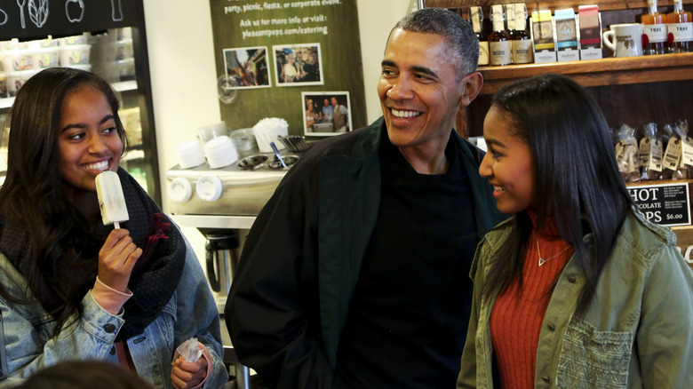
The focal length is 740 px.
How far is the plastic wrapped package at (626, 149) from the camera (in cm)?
324.4
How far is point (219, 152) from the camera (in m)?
3.543
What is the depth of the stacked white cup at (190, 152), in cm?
361.9
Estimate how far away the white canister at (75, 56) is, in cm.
401.2
